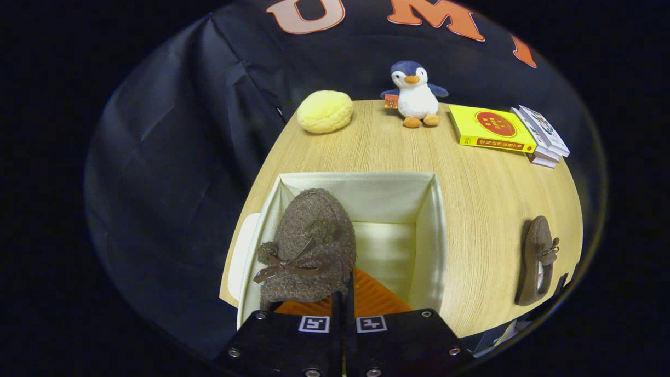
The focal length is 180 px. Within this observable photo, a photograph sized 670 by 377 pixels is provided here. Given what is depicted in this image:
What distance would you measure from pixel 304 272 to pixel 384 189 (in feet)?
0.481

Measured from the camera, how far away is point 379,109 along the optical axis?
0.549 meters

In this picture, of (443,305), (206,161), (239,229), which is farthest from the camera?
(206,161)

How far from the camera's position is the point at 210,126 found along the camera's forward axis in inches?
25.57

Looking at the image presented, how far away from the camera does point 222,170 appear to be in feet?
2.376

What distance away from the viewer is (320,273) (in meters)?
0.105

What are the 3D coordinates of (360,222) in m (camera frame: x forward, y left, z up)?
(0.307, -0.044, -0.069)

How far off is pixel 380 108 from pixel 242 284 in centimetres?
64.5

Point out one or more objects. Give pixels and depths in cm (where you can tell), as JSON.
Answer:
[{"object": "yellow book", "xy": [490, 128]}, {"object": "fuzzy brown shoe", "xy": [309, 241], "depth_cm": 12.4}, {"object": "plush penguin", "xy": [416, 94], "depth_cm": 39.4}, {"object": "cream box", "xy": [424, 222]}, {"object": "yellow cushion", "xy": [325, 111], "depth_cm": 44.9}]

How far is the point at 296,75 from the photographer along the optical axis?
691 millimetres

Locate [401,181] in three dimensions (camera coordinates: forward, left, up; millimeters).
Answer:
(191, -74, 10)

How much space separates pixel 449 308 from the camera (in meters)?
0.197

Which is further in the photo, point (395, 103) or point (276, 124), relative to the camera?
point (276, 124)

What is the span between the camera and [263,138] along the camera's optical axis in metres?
0.945

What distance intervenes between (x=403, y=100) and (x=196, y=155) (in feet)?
2.569

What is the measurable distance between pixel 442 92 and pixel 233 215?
3.177 ft

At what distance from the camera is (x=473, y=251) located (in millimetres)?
245

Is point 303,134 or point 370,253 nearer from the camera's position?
point 370,253
